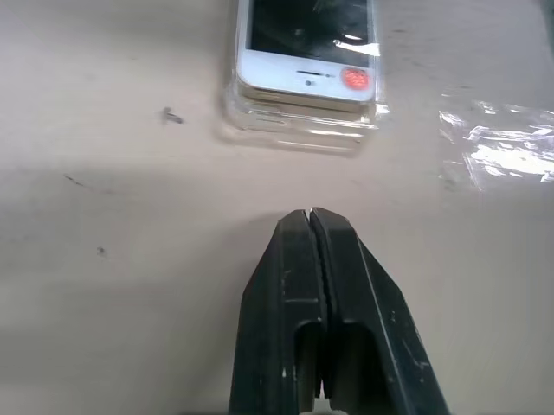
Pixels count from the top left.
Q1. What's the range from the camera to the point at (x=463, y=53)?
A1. It's roughly 5.8 inches from the lens.

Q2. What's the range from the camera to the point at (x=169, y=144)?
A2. It's roughly 4.3 inches from the lens.

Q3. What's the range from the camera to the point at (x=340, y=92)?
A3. It's roughly 4.8 inches from the lens.

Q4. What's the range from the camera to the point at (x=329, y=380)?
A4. It's roughly 2.6 inches from the lens.

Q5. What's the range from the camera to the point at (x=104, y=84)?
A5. It's roughly 4.4 inches from the lens.

